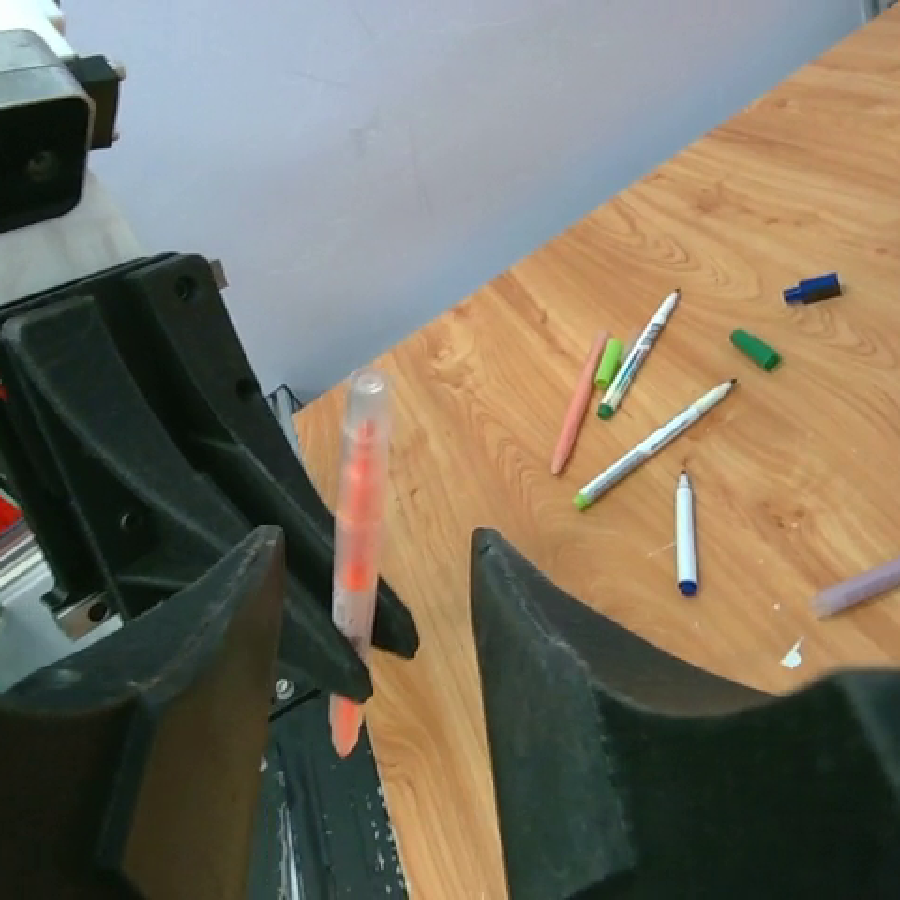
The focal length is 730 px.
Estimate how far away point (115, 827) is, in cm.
6.2
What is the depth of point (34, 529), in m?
0.207
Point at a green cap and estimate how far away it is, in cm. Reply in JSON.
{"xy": [756, 351], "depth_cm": 47.7}
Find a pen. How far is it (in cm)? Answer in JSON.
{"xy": [681, 422], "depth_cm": 47.2}
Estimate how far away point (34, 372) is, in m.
0.172
